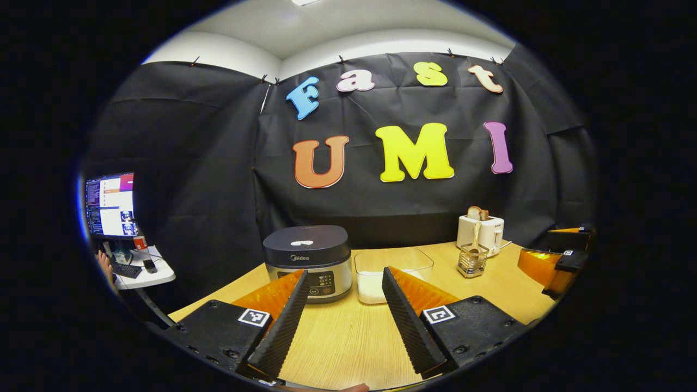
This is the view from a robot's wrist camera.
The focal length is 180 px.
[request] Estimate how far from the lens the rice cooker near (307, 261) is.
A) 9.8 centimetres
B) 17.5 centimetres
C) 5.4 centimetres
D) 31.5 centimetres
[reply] D
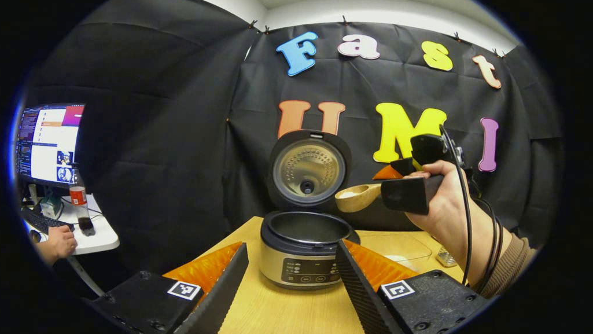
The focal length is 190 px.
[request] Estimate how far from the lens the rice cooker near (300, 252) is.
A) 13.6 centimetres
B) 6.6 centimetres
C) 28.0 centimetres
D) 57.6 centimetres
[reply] C
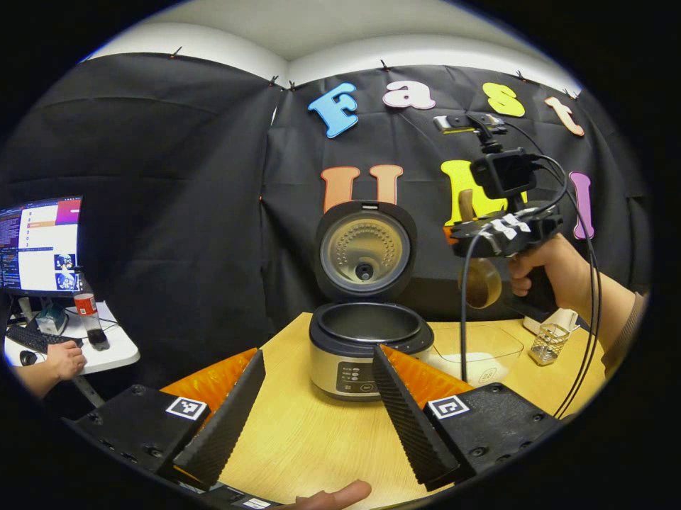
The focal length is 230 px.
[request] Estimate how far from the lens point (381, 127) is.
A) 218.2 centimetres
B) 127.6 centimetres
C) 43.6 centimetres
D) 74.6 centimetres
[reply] D
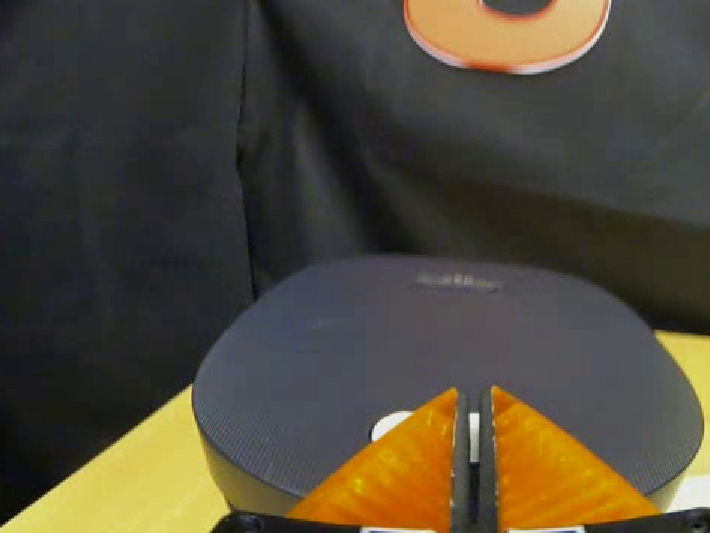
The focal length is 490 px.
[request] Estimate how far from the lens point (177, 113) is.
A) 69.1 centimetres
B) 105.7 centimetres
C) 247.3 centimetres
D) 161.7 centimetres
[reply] A
